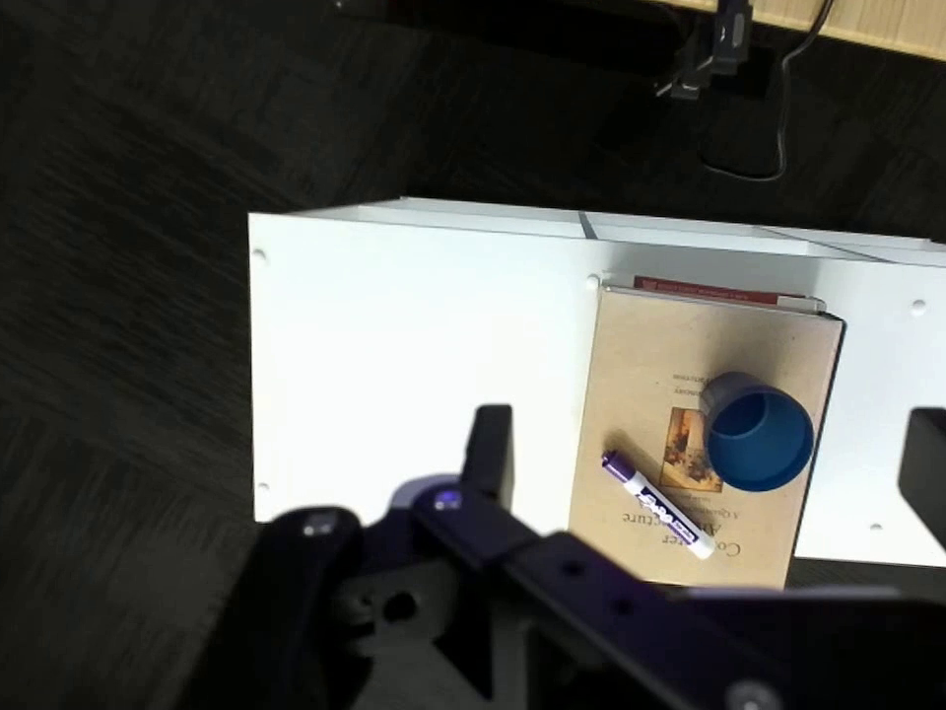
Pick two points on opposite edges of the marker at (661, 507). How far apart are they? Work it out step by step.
Physical span ≈ 12.2 cm
Endpoints: (604, 455), (711, 553)
Span in pixels = √((711 − 604)² + (553 − 455)²) = 145 px
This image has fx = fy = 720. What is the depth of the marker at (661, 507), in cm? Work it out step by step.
Distance = focal length × physical span / span in pixels = 720 × 12.2 / 145 = 60.6 cm
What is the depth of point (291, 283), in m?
0.65
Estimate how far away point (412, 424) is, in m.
0.69
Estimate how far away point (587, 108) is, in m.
1.20
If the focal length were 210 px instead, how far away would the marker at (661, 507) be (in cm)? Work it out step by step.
Distance = focal length × physical span / span in pixels = 210 × 12.2 / 145 = 17.7 cm
